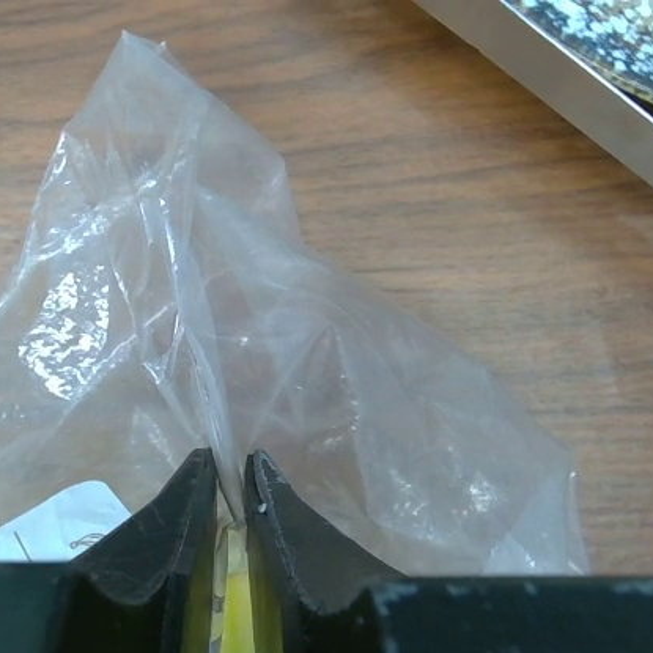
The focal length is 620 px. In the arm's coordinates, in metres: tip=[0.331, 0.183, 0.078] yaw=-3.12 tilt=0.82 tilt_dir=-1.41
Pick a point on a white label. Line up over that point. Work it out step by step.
White label: at (59, 527)
Where the gripper would land: (258, 427)
Gap right in the image: about -0.072 m
Gap up in the image: about -0.036 m
Image right, in the arm's axes = (cos(yaw), sin(yaw)) = (cos(-3.12), sin(-3.12)) = (-1.000, -0.022)
Image up, in the arm's axes = (-sin(yaw), cos(yaw)) = (0.022, -1.000)
Move = gap right * image right + gap up * image up = -0.072 * (-1.000, -0.022) + (-0.036) * (0.022, -1.000) = (0.071, 0.038) m
Target = tip + move = (0.331, 0.183) + (0.071, 0.038) = (0.402, 0.221) m
Distance to move = sqrt(0.071^2 + 0.038^2) = 0.081 m
Lined up before the move (within 0.02 m)? 0.081 >= 0.02, so no
